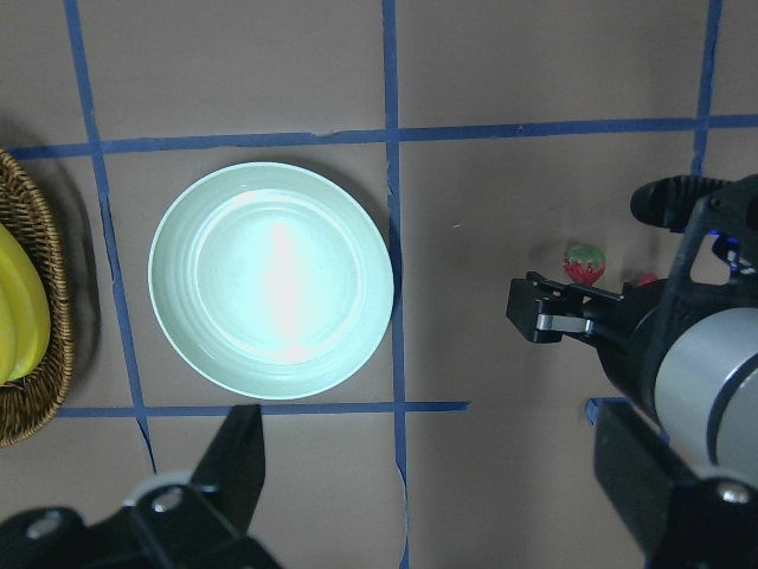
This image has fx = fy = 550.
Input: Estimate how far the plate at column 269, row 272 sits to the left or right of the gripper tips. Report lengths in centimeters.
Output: left: 11.8 cm
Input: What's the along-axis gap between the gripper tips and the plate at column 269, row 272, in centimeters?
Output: 30.5 cm
